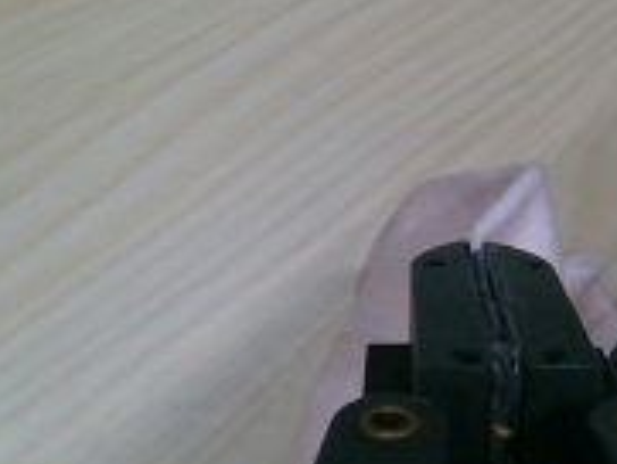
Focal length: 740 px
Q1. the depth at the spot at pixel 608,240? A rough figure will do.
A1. The spot at pixel 608,240 sits about 0.21 meters away.

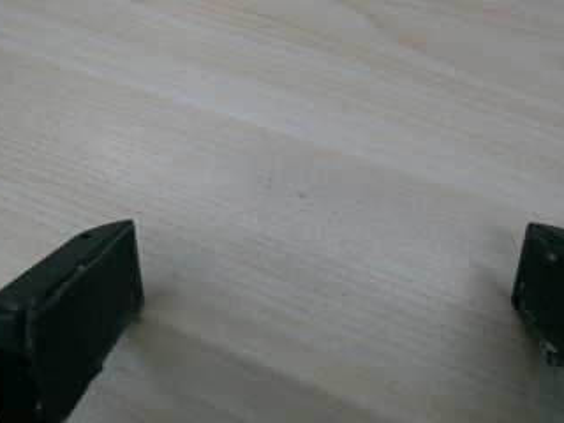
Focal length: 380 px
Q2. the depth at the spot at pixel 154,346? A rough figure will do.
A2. The spot at pixel 154,346 sits about 0.09 meters away.

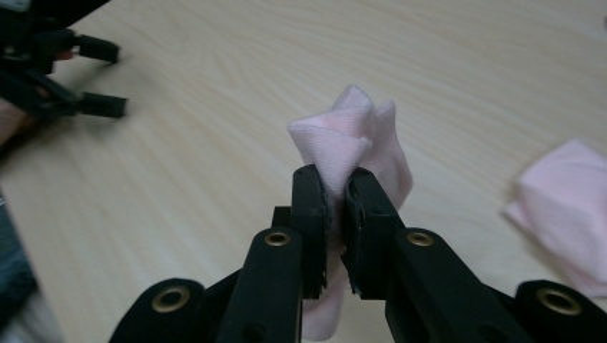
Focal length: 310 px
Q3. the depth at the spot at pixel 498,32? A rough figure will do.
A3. The spot at pixel 498,32 sits about 0.30 meters away.

